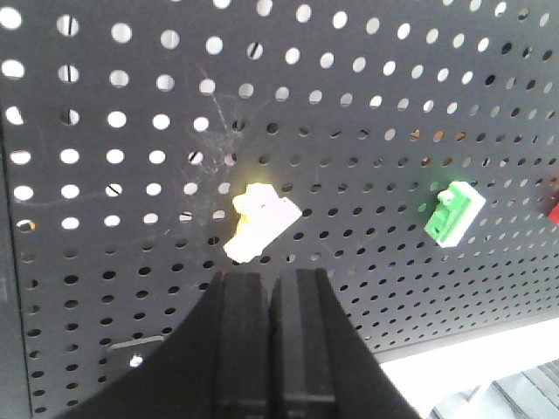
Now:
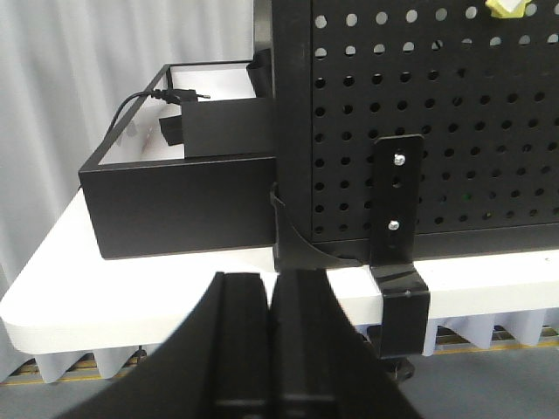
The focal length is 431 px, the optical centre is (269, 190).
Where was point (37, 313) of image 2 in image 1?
out of view
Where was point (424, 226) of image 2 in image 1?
hidden
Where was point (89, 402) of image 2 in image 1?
on the gripper
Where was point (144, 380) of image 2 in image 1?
on the gripper
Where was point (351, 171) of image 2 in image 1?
[80, 373]
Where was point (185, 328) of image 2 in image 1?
on the gripper
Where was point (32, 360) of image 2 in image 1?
out of view
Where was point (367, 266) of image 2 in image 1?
out of view
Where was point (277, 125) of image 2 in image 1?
out of view
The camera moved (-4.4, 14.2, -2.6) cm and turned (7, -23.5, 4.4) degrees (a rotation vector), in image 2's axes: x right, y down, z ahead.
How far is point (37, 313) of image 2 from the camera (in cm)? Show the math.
Same point in image 1: out of view, so can't triangulate
Depth by eye ≈ 27.5 cm
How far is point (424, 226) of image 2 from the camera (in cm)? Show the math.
Same point in image 1: hidden, so can't triangulate
Depth by eye ≈ 28.5 cm
